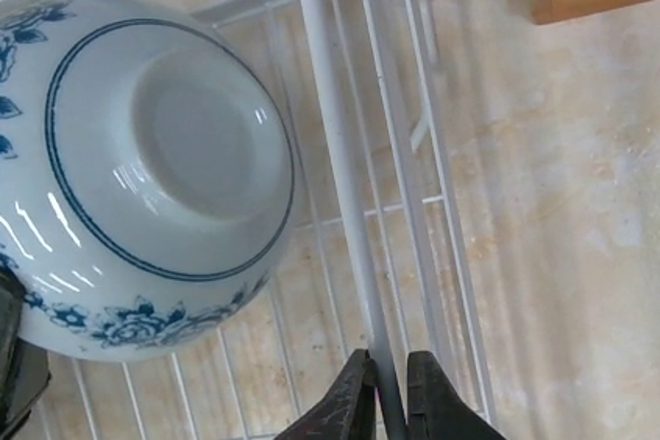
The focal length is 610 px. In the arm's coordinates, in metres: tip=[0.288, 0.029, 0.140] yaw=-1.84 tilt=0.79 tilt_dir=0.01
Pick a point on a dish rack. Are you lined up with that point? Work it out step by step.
Dish rack: pixel (414, 294)
Spot straight below the gripper: (477, 287)
Gap right in the picture ~ -0.029 m
Gap up in the picture ~ -0.005 m
Picture right, in the arm's axes = (cos(yaw), sin(yaw)) = (cos(-1.84), sin(-1.84)) = (-0.266, -0.964)
Picture up, in the arm's axes = (-sin(yaw), cos(yaw)) = (0.964, -0.266)
Move = gap right * picture right + gap up * picture up = -0.029 * (-0.266, -0.964) + (-0.005) * (0.964, -0.266) = (0.003, 0.029) m
Goal = tip + move = (0.288, 0.029) + (0.003, 0.029) = (0.291, 0.058) m
Distance to move = sqrt(0.003**2 + 0.029**2) = 0.029 m
Lined up (within 0.02 m)? 0.029 >= 0.02, so no
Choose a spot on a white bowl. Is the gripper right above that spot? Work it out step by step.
White bowl: pixel (102, 150)
Spot straight below the gripper: (477, 287)
Gap right in the picture ~ -0.082 m
Gap up in the picture ~ 0.051 m
Picture right, in the arm's axes = (cos(yaw), sin(yaw)) = (cos(-1.84), sin(-1.84)) = (-0.266, -0.964)
Picture up, in the arm's axes = (-sin(yaw), cos(yaw)) = (0.964, -0.266)
Move = gap right * picture right + gap up * picture up = -0.082 * (-0.266, -0.964) + 0.051 * (0.964, -0.266) = (0.071, 0.065) m
Goal = tip + move = (0.288, 0.029) + (0.071, 0.065) = (0.359, 0.094) m
Distance to move = sqrt(0.071**2 + 0.065**2) = 0.096 m
Lined up (within 0.02 m)? 0.096 >= 0.02, so no
